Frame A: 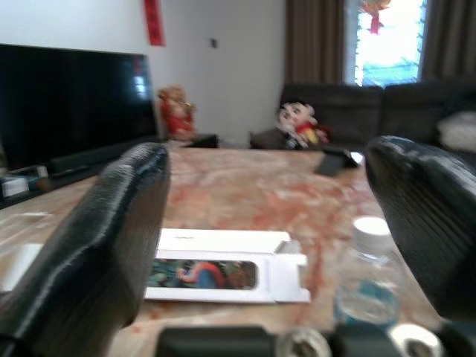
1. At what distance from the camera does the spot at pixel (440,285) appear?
Around 69mm.
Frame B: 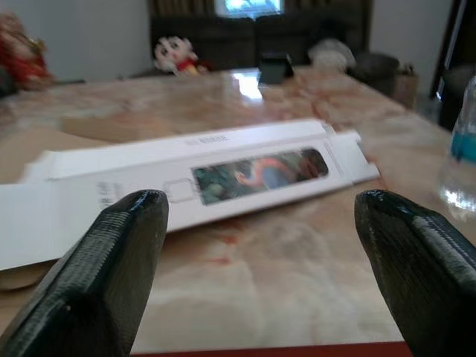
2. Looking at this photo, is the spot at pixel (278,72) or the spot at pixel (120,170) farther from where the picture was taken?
The spot at pixel (278,72).
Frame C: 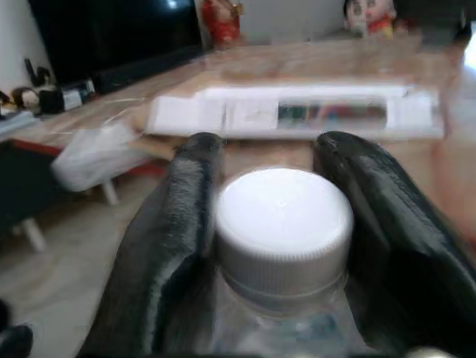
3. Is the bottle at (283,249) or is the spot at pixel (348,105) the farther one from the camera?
The spot at pixel (348,105).
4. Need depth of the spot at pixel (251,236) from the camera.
Around 64mm.
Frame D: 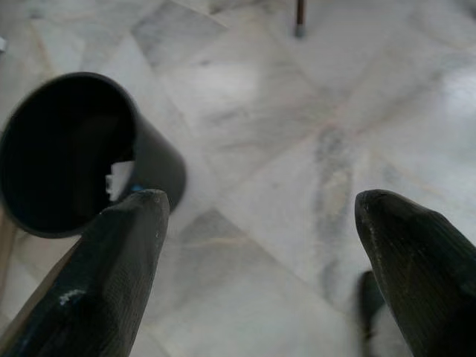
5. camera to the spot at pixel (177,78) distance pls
Around 837mm.
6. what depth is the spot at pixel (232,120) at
Around 779mm.
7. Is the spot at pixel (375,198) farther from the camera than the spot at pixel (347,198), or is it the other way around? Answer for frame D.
The spot at pixel (347,198).
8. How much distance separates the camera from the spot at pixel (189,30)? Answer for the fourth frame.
Around 860mm.
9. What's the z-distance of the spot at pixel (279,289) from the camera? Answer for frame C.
Around 64mm.
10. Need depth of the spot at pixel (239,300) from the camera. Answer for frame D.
Around 675mm.
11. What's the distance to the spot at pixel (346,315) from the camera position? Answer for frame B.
Around 176mm.
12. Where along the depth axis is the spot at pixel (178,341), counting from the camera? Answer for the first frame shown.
Around 49mm.
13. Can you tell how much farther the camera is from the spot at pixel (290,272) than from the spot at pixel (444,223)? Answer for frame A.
Around 307mm.
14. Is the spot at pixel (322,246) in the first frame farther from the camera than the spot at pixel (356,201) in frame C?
Yes.
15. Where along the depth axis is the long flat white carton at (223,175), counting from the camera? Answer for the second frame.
Around 263mm.
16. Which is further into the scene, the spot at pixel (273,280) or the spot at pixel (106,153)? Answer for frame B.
The spot at pixel (106,153).
